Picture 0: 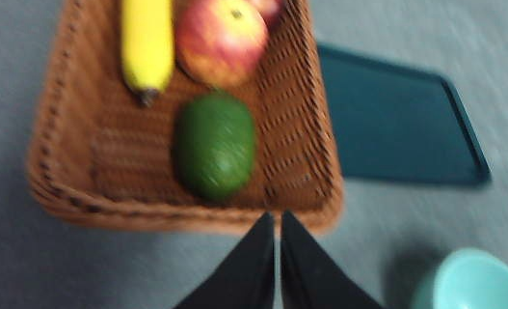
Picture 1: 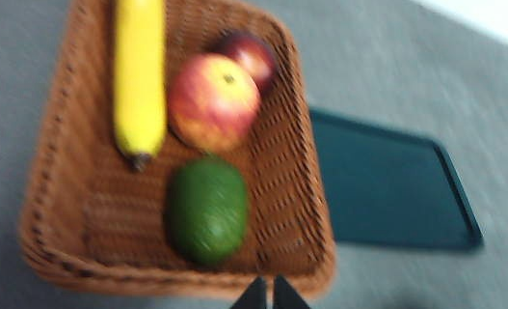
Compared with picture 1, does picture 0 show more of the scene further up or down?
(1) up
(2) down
2

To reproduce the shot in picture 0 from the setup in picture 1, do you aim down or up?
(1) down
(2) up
1

